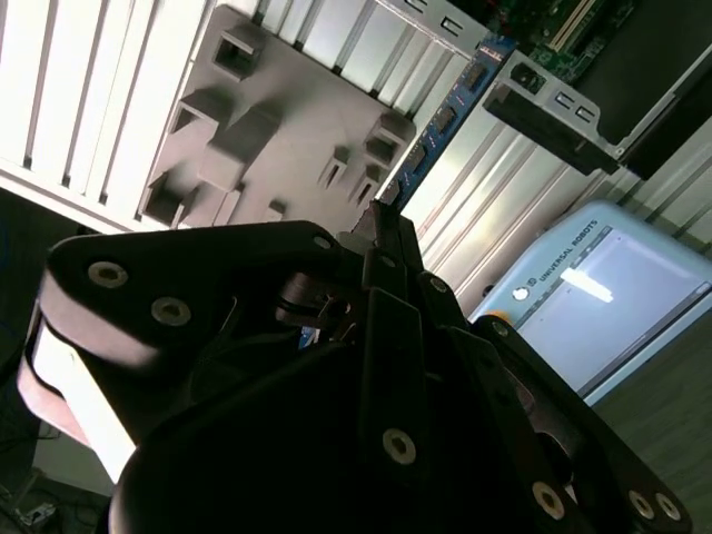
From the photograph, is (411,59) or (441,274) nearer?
(411,59)

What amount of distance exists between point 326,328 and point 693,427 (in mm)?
2372

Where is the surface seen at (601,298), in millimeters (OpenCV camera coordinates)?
(270, 39, 479)

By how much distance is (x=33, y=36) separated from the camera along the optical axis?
39.3cm

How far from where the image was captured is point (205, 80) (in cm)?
40.3

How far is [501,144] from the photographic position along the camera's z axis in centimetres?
42.8

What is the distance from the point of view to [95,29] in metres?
0.388

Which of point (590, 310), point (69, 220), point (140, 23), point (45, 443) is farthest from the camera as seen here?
point (45, 443)

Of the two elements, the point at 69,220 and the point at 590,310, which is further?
the point at 69,220

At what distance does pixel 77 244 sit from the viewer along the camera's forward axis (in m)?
0.078

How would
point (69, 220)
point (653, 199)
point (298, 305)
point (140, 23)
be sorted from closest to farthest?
point (298, 305), point (140, 23), point (653, 199), point (69, 220)

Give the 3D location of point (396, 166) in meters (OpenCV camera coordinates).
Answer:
(0.042, -0.097, 0.439)

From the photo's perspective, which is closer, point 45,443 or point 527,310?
point 527,310

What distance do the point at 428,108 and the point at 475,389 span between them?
14.54 inches

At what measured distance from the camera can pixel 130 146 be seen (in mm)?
445

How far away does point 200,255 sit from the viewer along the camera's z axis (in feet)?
0.296

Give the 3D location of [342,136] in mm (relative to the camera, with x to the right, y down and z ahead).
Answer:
(-12, -122, 424)

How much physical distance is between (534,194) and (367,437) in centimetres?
44.0

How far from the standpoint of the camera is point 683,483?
207.8cm

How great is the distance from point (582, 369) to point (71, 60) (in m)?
0.645

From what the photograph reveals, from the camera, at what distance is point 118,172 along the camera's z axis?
0.461 meters

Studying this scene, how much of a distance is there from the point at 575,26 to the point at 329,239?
0.348 metres

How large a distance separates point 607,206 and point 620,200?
53mm
